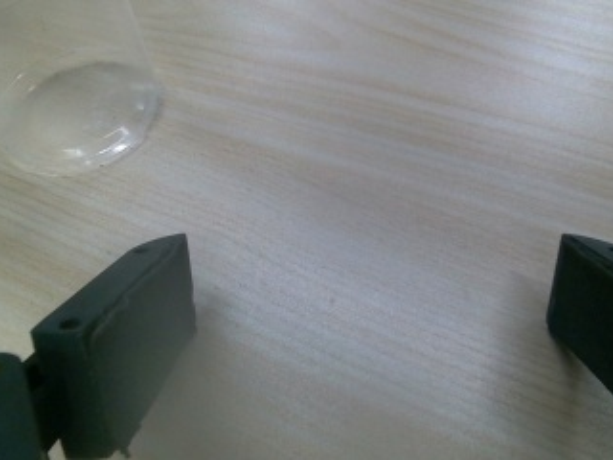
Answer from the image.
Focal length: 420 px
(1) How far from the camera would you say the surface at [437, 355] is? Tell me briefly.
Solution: 4 inches or so.
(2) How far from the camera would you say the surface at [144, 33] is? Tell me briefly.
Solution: 6 inches or so.
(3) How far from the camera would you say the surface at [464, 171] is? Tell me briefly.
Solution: 5 inches or so.
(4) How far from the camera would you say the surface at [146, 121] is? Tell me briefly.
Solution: 5 inches or so.
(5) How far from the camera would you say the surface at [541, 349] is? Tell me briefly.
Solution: 4 inches or so.
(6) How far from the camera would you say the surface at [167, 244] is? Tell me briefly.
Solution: 3 inches or so.
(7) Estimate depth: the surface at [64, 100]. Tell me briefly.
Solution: Approximately 5 inches.
